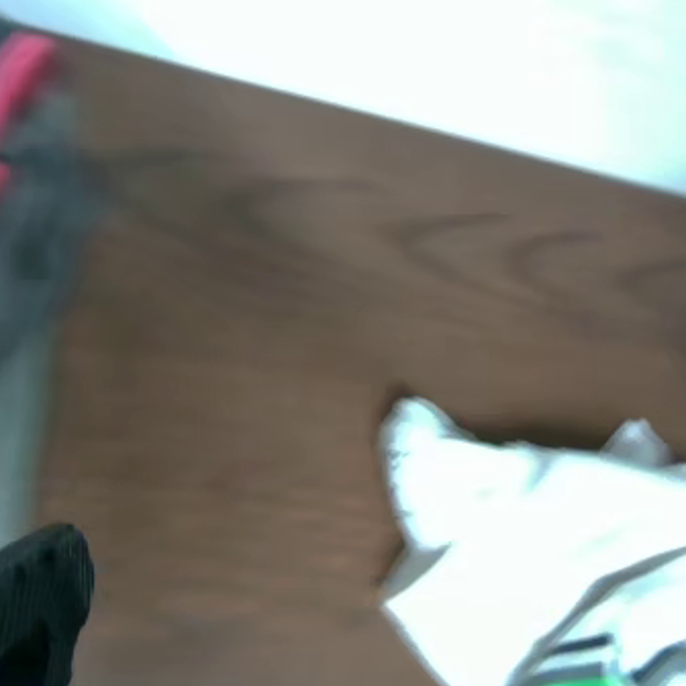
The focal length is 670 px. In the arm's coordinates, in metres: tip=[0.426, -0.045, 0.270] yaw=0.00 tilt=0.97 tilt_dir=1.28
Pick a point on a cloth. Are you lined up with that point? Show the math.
Cloth: at (550, 584)
Where the gripper would land if lowered vertically: (183, 618)
Error right in the image ≈ 0.177 m
Error up in the image ≈ 0.018 m
Image right, in the arm's axes = (cos(yaw), sin(yaw)) = (cos(0.00), sin(0.00)) = (1.000, 0.000)
Image up, in the arm's axes = (-sin(yaw), cos(yaw)) = (0.000, 1.000)
Move = error right * image right + error up * image up = 0.177 * (1.000, 0.000) + 0.018 * (0.000, 1.000) = (0.177, 0.018) m
Target = tip + move = (0.426, -0.045) + (0.177, 0.018) = (0.603, -0.027) m
Distance to move = sqrt(0.177^2 + 0.018^2) = 0.178 m
Lined up (within 0.02 m)? 0.178 >= 0.02, so no
